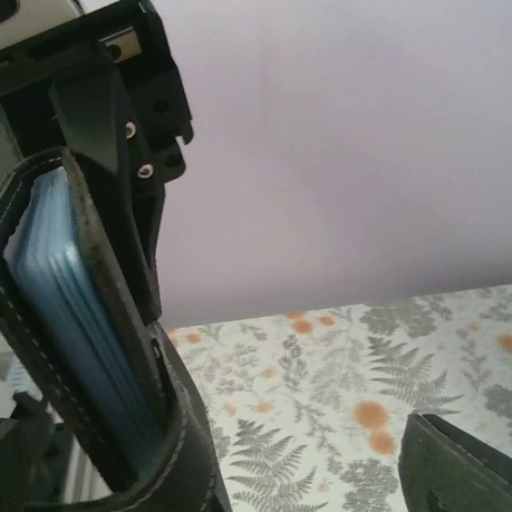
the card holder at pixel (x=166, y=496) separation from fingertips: 2 cm
